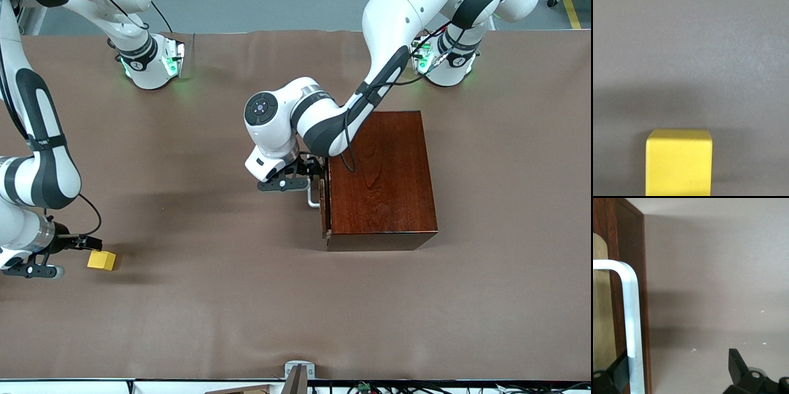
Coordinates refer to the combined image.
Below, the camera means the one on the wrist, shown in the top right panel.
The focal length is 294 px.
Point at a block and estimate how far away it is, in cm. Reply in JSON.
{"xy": [677, 167], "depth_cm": 22.2}
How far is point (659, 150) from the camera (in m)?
0.220
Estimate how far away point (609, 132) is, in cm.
26.6
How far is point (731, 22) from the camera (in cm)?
24.9
